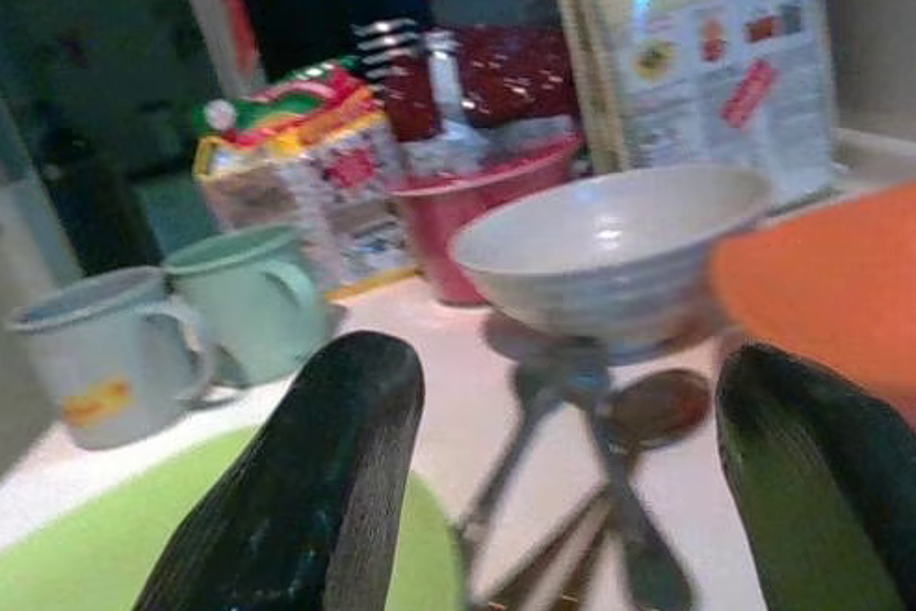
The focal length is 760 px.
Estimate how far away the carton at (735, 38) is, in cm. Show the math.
True span: about 15.4 cm
Edges: (574, 61), (828, 25)
Apparent span = sqrt((828 - 574)^2 + (61 - 25)^2) = 257 px
Distance = focal length * true span / apparent span = 760 * 15.4 / 257 = 45.5 cm
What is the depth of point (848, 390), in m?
0.079
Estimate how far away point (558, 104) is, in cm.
52.1
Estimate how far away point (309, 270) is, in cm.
43.7
